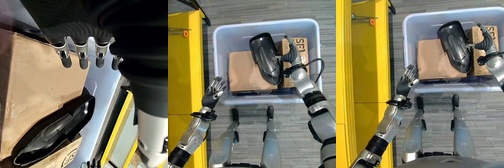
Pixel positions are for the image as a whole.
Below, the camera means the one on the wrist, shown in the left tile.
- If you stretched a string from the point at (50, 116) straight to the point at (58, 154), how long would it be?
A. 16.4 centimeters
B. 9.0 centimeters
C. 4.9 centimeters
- A. 16.4 centimeters
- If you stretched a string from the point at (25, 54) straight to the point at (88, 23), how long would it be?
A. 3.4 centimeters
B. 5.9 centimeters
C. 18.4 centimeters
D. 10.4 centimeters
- C. 18.4 centimeters
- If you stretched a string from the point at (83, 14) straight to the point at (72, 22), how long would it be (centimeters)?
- 1.1 centimeters
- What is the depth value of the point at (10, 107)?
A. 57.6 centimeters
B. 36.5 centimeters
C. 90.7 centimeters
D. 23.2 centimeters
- D. 23.2 centimeters
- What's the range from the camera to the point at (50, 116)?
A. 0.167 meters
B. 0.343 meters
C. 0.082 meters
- B. 0.343 meters
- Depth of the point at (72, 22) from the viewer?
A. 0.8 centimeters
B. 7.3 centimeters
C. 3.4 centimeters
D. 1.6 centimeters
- B. 7.3 centimeters
